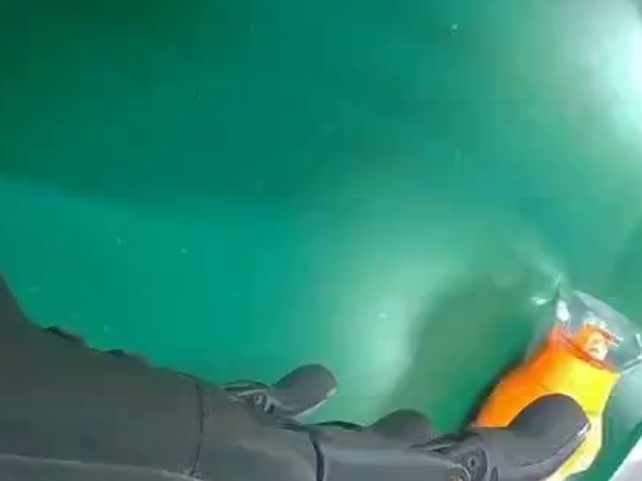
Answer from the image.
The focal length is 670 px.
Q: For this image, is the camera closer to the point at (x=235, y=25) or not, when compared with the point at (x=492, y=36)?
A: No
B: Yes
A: B
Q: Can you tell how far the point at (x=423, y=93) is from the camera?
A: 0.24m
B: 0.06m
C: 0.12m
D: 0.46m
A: A
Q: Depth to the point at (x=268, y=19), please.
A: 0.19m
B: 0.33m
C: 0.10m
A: A
